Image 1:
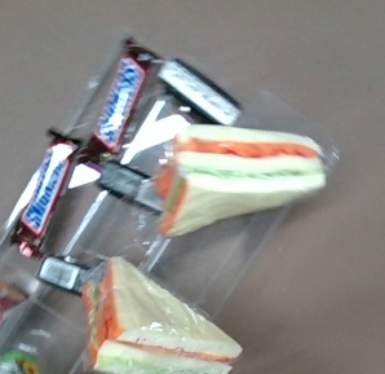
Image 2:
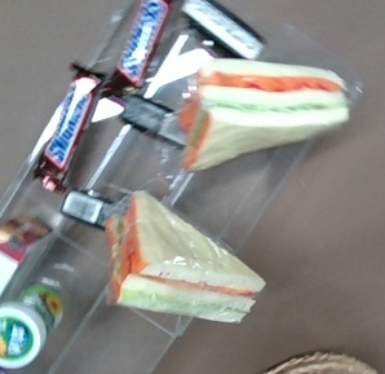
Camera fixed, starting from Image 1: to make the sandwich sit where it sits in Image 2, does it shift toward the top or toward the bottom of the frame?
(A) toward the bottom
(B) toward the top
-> (B) toward the top
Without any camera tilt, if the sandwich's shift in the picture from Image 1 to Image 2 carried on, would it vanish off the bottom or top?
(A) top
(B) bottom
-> (A) top
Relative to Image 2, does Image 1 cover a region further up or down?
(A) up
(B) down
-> (A) up
